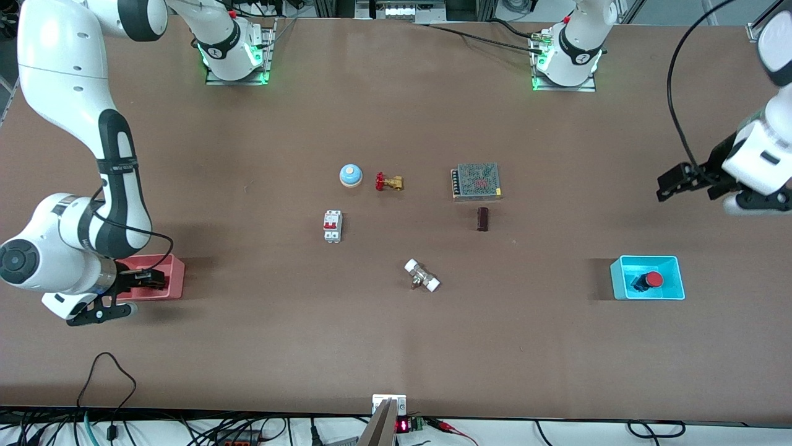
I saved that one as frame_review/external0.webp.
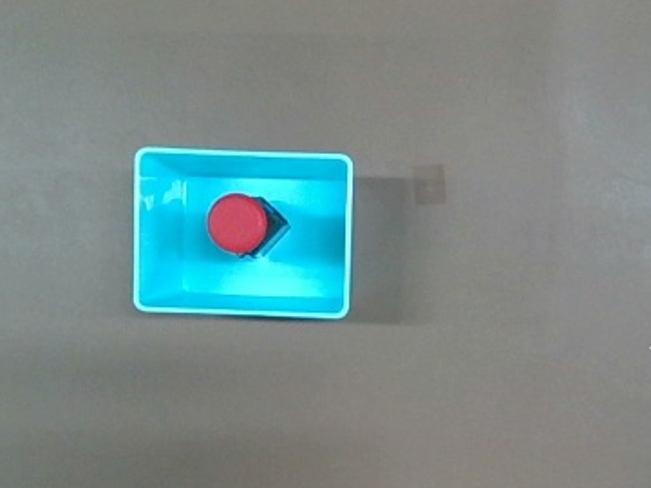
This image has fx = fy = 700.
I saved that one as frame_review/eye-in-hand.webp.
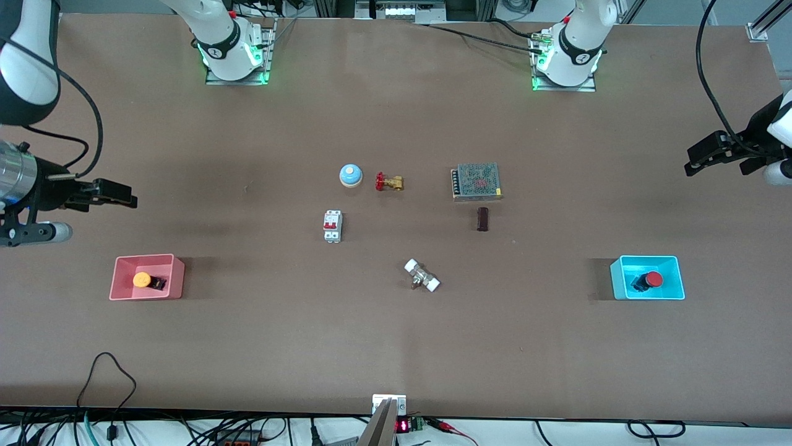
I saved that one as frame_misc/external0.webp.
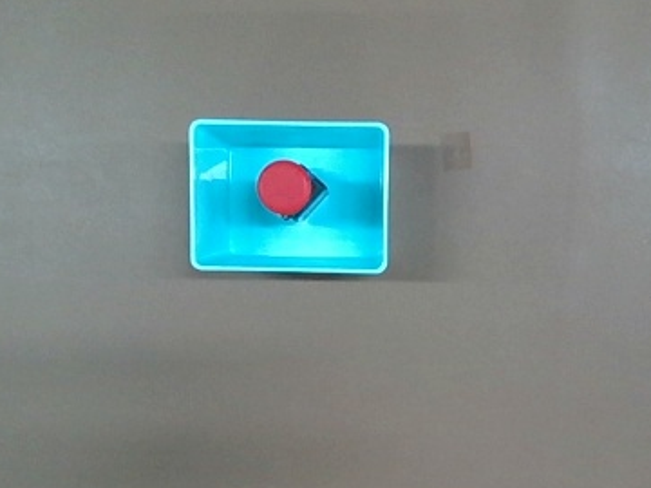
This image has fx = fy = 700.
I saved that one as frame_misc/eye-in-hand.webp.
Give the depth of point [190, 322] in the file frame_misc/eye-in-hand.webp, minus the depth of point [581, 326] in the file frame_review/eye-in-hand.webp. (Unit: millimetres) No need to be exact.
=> 92 mm
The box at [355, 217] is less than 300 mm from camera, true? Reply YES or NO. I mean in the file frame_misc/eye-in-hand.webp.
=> NO
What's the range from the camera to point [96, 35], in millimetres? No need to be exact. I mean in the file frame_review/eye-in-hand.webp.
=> approx. 563 mm
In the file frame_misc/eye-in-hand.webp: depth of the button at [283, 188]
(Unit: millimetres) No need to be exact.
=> approx. 507 mm
